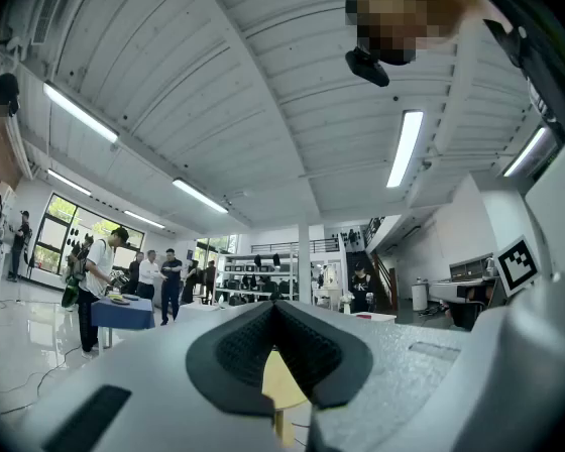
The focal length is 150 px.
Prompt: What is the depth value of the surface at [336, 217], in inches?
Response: Around 136.5 in.

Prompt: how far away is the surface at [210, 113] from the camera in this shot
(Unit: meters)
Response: The depth is 1.369 m.

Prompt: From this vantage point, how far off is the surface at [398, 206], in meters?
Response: About 3.031 m.

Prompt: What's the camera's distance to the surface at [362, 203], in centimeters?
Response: Depth: 323.1 cm.

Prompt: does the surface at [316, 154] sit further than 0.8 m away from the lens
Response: Yes

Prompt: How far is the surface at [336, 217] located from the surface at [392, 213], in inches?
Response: Approximately 51.5 in.

